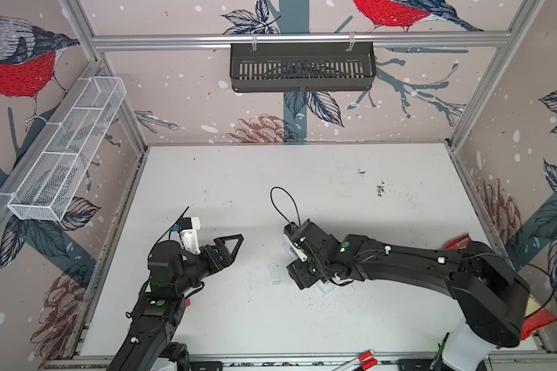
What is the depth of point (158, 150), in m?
1.268
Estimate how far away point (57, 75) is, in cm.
85.4
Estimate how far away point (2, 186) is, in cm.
66.4
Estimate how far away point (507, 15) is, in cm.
92.1
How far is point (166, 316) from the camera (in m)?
0.596
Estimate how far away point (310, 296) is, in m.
0.878
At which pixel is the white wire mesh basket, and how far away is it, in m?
(50, 186), 0.729 m
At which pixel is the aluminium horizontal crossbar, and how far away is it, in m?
(98, 43), 0.964 m
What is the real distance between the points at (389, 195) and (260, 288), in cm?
52.0
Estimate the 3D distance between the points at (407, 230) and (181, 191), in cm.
74.1
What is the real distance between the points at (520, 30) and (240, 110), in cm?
87.6
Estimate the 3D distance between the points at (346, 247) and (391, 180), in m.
0.560
